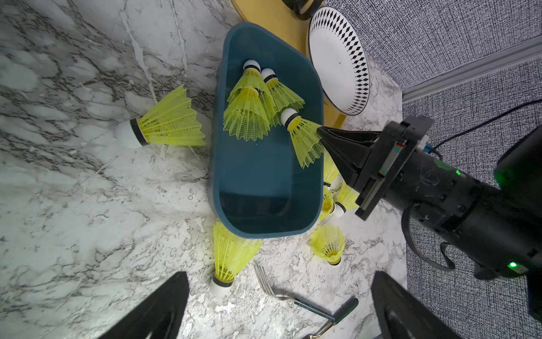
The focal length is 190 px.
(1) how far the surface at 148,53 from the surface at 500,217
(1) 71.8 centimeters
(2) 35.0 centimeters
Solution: 2
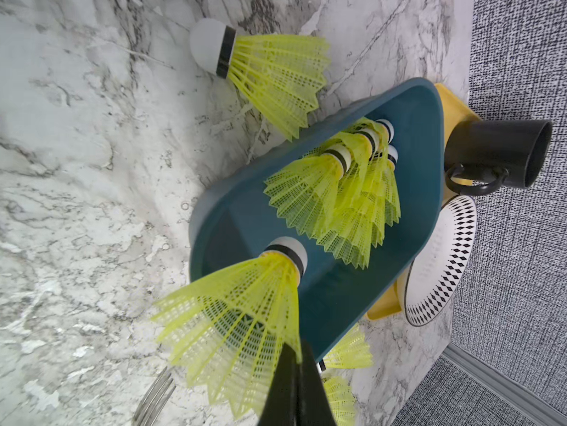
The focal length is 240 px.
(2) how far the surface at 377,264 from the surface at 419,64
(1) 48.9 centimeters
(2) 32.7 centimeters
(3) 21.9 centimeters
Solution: 3
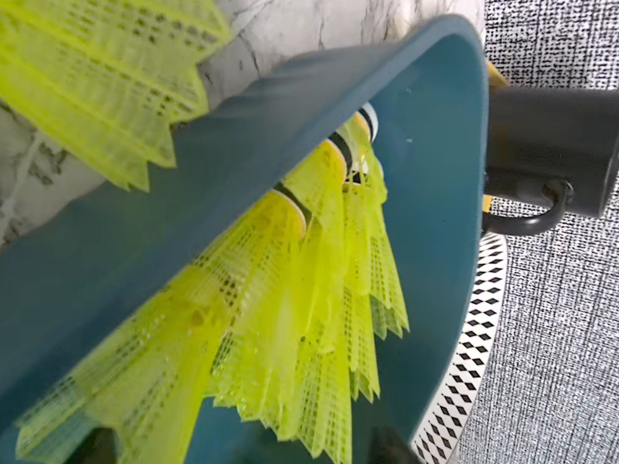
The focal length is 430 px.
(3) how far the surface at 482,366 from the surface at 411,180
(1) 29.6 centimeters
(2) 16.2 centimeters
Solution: 1
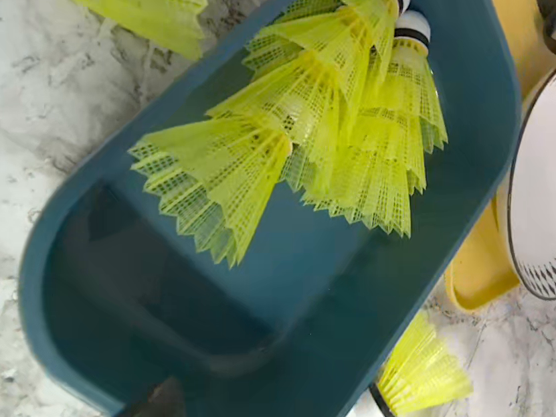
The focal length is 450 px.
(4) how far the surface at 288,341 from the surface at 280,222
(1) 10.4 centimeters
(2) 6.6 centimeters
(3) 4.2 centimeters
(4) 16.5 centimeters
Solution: 2
